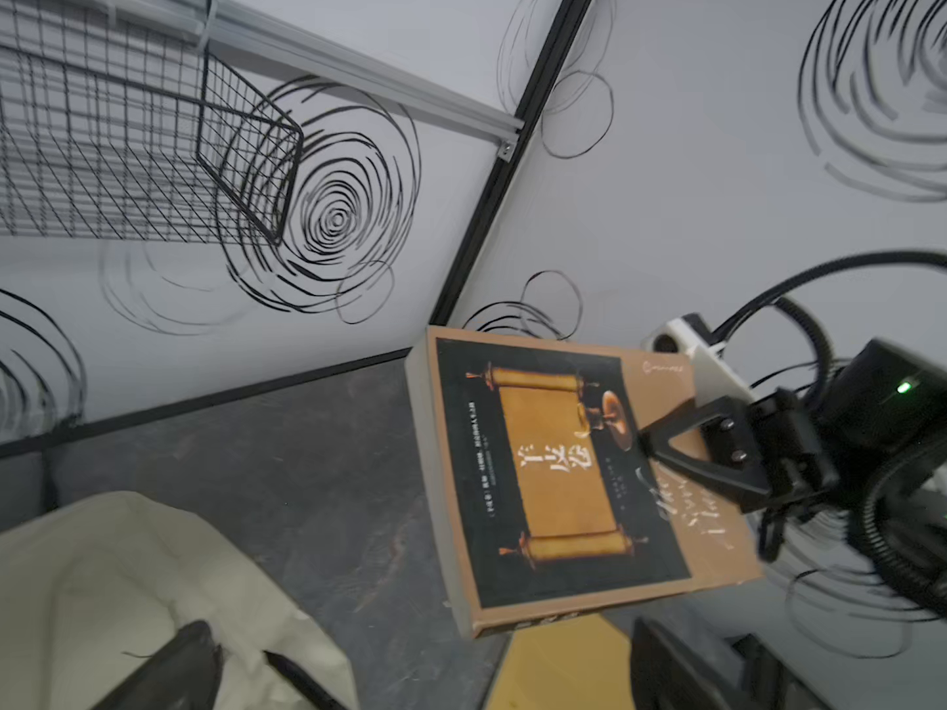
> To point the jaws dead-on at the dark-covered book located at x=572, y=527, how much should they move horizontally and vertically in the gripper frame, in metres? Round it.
0.08m to the right, 0.08m down
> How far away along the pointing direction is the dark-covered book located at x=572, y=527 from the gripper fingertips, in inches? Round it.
around 5in
